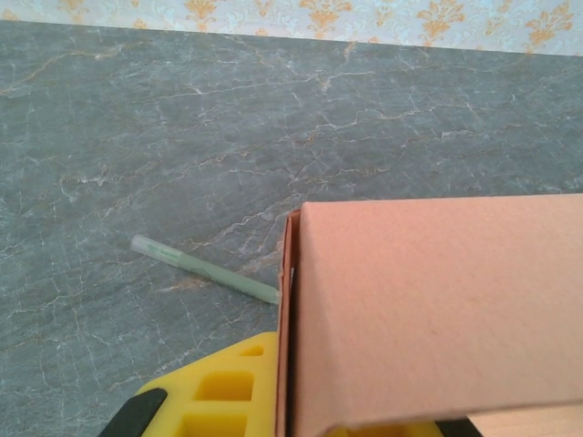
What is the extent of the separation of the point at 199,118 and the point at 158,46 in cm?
12.2

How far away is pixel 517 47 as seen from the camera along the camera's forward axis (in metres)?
0.47

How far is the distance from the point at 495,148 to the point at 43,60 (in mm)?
482

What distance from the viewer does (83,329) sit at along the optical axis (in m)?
0.24

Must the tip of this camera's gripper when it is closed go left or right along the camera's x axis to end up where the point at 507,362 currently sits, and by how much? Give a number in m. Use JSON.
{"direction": "right", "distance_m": 0.026}

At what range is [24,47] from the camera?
0.38 meters

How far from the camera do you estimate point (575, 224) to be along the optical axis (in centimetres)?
6.1

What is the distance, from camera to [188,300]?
26.1 cm

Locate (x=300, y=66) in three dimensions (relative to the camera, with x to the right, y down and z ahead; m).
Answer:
(0.015, -0.176, 0.409)

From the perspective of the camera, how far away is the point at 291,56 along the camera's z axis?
416 mm

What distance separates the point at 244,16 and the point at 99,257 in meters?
0.32

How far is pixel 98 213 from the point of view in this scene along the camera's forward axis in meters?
0.29

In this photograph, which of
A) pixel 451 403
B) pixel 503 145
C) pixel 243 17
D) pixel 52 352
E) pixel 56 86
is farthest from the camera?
pixel 243 17

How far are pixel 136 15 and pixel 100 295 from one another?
1.093ft

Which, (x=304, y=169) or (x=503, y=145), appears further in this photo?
(x=503, y=145)

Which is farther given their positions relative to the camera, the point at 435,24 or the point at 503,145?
the point at 435,24

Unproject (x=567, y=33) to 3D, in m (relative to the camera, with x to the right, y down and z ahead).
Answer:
(0.362, -0.240, 0.459)

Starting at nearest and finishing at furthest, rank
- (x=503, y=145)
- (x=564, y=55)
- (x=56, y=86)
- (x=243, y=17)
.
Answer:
(x=56, y=86) → (x=503, y=145) → (x=243, y=17) → (x=564, y=55)

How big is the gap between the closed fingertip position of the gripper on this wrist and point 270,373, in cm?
2.5

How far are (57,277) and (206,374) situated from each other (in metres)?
0.24

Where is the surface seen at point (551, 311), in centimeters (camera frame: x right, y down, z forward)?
(3.6, 1.3, 4.9)

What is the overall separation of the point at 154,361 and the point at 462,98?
414 mm

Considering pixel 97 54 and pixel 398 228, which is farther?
pixel 97 54

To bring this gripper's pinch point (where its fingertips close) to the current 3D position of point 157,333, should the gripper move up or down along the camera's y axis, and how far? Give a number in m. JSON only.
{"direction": "down", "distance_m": 0.045}

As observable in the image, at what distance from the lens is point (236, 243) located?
0.947ft

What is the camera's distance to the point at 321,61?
41.7 cm

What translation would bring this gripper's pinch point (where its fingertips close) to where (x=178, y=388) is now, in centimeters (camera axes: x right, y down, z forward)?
(-2.1, -0.4, -2.9)
